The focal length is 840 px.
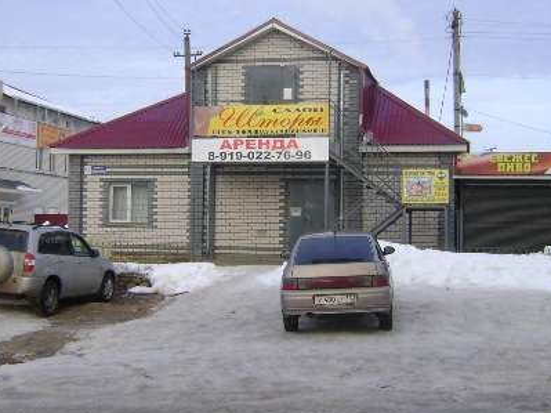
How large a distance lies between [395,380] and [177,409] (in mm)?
2575

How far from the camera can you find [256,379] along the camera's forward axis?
935 cm

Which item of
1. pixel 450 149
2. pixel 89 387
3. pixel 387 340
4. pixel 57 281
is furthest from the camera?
pixel 450 149

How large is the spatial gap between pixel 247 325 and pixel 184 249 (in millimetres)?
12263

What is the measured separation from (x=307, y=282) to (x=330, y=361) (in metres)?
2.06

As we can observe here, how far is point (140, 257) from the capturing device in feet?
81.9

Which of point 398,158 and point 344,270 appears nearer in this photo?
point 344,270

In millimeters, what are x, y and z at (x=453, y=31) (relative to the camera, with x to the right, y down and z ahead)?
(7457, -7340, 35634)

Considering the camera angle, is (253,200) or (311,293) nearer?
(311,293)

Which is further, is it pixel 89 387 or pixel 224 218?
pixel 224 218

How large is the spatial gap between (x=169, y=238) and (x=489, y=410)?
18.4 m

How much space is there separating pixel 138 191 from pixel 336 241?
45.2ft

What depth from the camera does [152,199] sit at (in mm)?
25566

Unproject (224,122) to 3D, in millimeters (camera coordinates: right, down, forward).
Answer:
(-1361, -2237, 22398)

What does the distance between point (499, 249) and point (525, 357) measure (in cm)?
1677

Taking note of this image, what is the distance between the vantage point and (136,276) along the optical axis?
18.8 meters

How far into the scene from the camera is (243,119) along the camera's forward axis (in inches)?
879

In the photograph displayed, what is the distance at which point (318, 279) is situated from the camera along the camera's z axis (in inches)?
478

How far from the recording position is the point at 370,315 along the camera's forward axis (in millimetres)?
14115

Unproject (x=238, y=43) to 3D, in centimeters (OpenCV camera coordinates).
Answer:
(-111, -481, 2498)

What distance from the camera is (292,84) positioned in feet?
82.5

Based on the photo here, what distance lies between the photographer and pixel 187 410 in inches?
311

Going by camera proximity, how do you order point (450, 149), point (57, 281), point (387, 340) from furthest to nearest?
point (450, 149) > point (57, 281) > point (387, 340)
